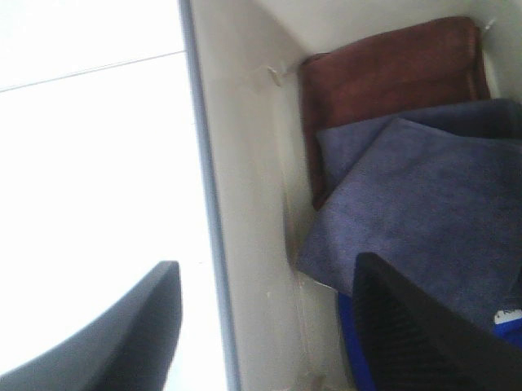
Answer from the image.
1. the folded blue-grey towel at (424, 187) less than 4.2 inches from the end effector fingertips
No
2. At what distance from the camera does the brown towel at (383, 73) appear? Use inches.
15.2 inches
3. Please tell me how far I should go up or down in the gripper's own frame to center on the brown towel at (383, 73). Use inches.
1.2 inches up
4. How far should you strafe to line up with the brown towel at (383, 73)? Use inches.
4.8 inches to the right
